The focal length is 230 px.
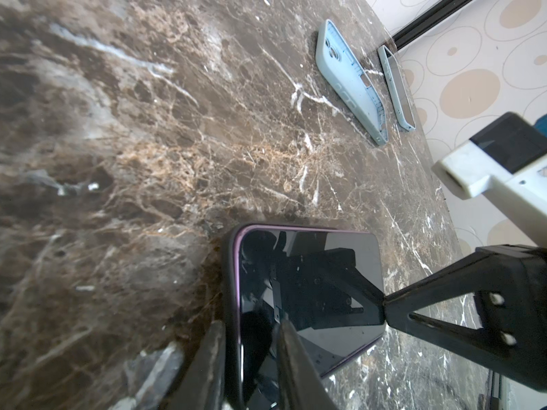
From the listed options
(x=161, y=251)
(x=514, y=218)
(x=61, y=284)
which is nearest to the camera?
(x=61, y=284)

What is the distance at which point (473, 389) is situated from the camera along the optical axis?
1.178ft

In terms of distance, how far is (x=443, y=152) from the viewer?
24.93 inches

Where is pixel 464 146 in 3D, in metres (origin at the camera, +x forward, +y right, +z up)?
(0.164, 0.123, 0.036)

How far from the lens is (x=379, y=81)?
1.349ft

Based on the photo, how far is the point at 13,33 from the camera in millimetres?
69

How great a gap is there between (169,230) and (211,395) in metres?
0.056

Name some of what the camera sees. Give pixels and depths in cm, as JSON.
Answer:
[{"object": "black phone case", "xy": [230, 270], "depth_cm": 9.2}, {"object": "screen", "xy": [308, 284], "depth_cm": 12.5}]

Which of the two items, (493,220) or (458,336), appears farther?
(493,220)

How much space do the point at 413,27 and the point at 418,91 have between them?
151 mm

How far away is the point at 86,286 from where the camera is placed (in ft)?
0.226

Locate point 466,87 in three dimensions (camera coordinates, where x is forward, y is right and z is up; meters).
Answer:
(0.604, 0.458, 0.264)

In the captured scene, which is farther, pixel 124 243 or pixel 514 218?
pixel 514 218

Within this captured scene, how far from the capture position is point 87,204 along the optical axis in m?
0.074

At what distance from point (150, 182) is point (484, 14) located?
829 mm

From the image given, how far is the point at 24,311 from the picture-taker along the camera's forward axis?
5.7 cm

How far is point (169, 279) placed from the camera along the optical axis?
0.088m

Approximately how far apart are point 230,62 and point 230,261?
0.121 meters
